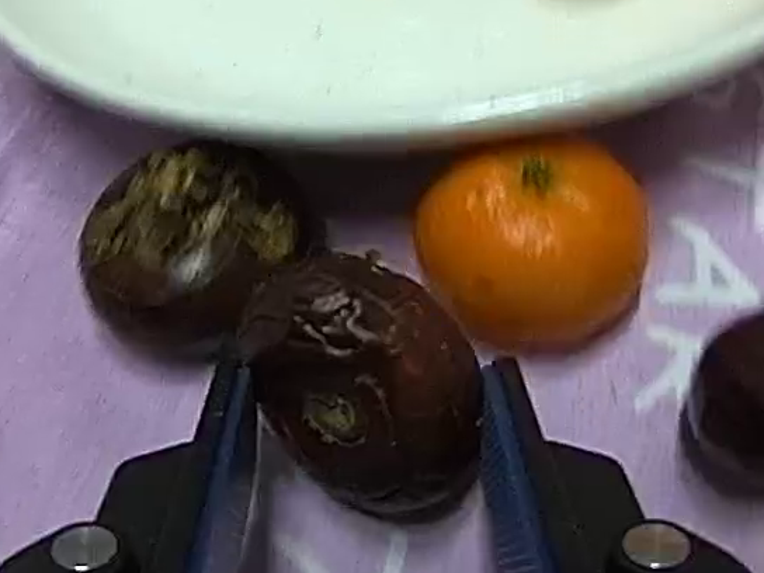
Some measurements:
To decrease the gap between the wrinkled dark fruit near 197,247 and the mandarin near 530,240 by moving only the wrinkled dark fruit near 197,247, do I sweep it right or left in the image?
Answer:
right
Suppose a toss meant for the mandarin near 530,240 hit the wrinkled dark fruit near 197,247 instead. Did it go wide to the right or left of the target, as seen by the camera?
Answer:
left
